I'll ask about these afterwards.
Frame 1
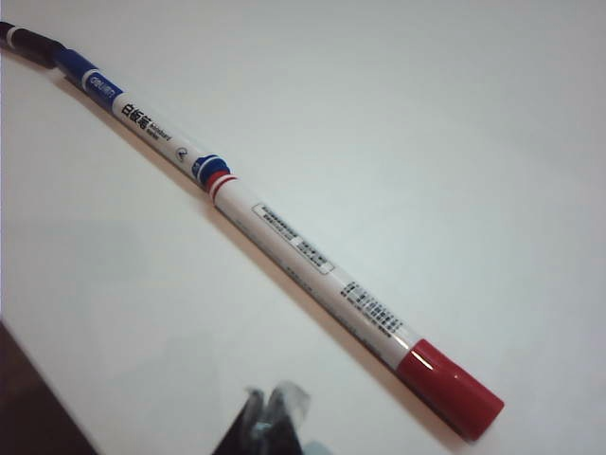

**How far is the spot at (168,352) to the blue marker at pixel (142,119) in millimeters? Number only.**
121

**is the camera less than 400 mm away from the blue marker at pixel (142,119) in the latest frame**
Yes

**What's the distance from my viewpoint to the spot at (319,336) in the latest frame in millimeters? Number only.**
160

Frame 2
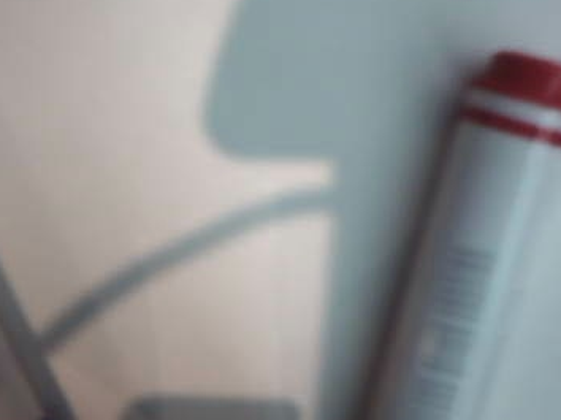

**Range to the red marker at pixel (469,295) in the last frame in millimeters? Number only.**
98

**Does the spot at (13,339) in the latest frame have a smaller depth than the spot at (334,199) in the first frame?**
Yes

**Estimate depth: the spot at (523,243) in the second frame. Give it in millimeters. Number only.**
98

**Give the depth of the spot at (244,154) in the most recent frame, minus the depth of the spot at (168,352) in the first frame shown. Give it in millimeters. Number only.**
-47

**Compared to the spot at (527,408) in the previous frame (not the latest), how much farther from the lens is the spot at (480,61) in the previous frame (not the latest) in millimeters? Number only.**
130

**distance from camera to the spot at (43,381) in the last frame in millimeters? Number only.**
118

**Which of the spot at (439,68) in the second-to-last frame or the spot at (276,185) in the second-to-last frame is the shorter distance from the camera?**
spot at (276,185) in the second-to-last frame

